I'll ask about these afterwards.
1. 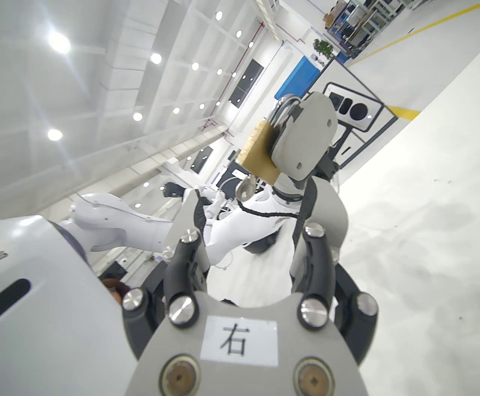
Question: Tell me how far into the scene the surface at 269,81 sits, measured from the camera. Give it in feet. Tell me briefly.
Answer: The surface at 269,81 sits about 19.1 ft away.

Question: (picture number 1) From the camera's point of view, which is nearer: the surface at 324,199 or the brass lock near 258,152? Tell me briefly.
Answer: It looks like the surface at 324,199 is nearer.

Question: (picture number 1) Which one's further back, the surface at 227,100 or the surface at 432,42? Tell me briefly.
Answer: That's the surface at 227,100.

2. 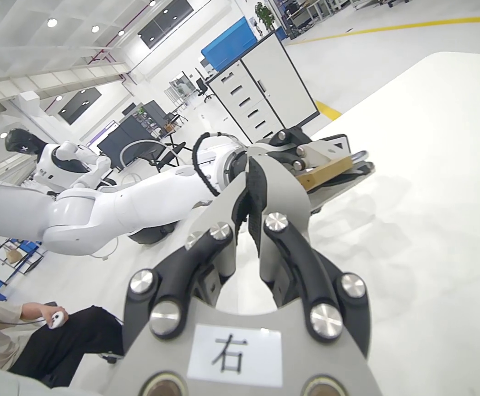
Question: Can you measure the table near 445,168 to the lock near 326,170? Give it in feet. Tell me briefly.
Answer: Around 0.8 ft.

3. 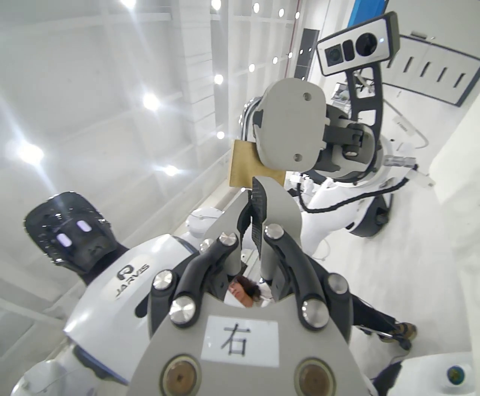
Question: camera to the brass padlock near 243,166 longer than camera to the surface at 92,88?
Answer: Nope

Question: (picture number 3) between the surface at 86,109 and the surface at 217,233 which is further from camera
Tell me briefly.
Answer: The surface at 86,109, I'd say.

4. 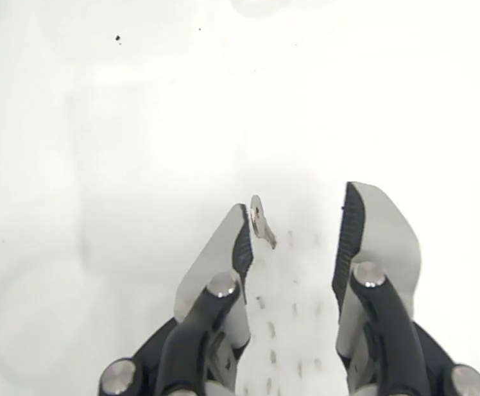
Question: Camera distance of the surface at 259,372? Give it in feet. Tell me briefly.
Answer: 0.5 ft, roughly.

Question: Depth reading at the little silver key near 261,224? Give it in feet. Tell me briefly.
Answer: It's roughly 0.5 ft from the lens.

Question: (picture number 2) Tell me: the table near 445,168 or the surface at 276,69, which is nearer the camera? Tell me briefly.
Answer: It looks like the table near 445,168 is nearer.

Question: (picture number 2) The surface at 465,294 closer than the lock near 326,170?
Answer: Nope

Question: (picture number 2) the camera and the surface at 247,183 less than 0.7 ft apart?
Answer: Yep

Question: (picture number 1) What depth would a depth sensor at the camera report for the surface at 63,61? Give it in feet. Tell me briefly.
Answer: Estimated at 7.1 ft.

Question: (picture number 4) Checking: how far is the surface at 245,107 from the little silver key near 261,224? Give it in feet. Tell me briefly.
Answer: They're about 0.2 ft apart.

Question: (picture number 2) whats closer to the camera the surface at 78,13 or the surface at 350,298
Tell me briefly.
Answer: That would be the surface at 350,298.

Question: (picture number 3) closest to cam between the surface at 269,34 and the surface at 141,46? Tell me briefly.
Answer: The surface at 141,46 is closer.

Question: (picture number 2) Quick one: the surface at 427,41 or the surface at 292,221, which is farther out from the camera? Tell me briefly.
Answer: The surface at 427,41 is the farther one.

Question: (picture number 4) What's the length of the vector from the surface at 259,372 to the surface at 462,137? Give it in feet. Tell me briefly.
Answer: Looks like 0.6 ft.

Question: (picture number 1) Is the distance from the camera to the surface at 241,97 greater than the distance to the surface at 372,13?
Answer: Yep

